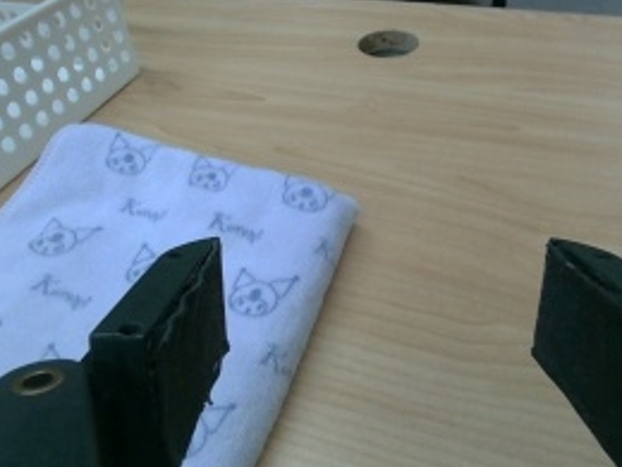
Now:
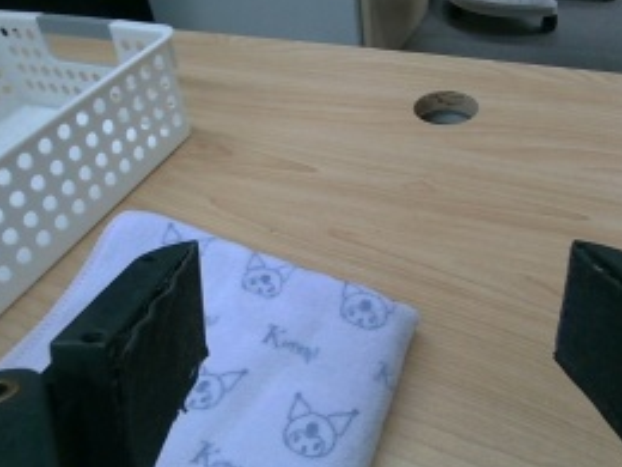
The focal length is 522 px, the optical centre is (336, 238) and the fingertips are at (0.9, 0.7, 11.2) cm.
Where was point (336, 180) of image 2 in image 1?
[282, 107]
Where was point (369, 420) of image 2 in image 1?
[310, 286]
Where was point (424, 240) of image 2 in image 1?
[366, 152]
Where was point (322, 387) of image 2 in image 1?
[265, 261]
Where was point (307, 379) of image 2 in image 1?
[251, 256]
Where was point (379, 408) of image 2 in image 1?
[319, 277]
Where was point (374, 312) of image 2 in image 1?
[314, 197]
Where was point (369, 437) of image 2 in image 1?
[310, 300]
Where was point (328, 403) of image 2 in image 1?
[271, 272]
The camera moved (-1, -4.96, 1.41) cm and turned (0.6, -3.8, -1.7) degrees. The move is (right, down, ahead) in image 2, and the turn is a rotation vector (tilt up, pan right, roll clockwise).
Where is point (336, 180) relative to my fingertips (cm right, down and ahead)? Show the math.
In image 1: (282, 107)
Lens distortion: small
With the camera's turn undone = (282, 107) rotated by (-0.6, 3.8, 1.7) degrees = (321, 112)
Disparity in y = 112 - 180 = -68 px
Pixels from centre = 112 - 238 = -126 px
Depth = (focal length * move down - pixels from centre * move ahead) / disparity = (522 * (-4.96) - (-126) * 1.41) / (-68) = (-2589.12 - (-177.66)) / (-68) = -2411.46 / (-68) = 35.5 cm
Right of the camera = (x - centre x) * depth / focal length = (336 - 336) * 35.5 / 522 = 0.0 cm
Down from the camera = (y - centre y) * depth / focal length = (180 - 238) * 35.5 / 522 = -3.9 cm
From the fingertips = (right, down, depth) - fingertips = (0.0, -3.9, 35.5) - (0.9, 0.7, 11.2) = (-0.9, -4.6, 24.3) cm
If I closed now, would that point be between the fingertips? no
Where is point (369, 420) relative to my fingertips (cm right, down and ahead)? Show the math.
In image 1: (310, 286)
Lens distortion: small
With the camera's turn undone = (310, 286) rotated by (-0.6, 3.8, 1.7) degrees = (343, 291)
Disparity in y = 291 - 420 = -129 px
Pixels from centre = 291 - 238 = 53 px
Depth = (focal length * move down - pixels from centre * move ahead) / disparity = (522 * (-4.96) - 53 * 1.41) / (-129) = (-2589.12 - 74.73) / (-129) = -2663.85 / (-129) = 20.6 cm
Right of the camera = (x - centre x) * depth / focal length = (369 - 336) * 20.6 / 522 = 1.3 cm
Down from the camera = (y - centre y) * depth / focal length = (420 - 238) * 20.6 / 522 = 7.2 cm
From the fingertips = (right, down, depth) - fingertips = (1.3, 7.2, 20.6) - (0.9, 0.7, 11.2) = (0.4, 6.5, 9.4) cm
If I closed now, would that point be between the fingertips? no
